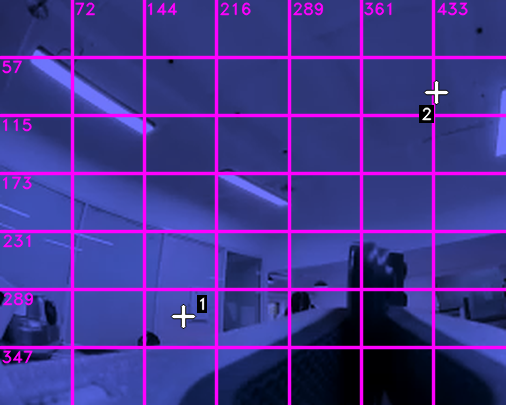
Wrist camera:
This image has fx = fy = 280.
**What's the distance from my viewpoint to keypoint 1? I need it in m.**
3.88 m.

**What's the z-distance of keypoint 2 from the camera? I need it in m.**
It's 2.59 m away.

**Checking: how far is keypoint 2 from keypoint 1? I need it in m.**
Approximately 4.30 m.

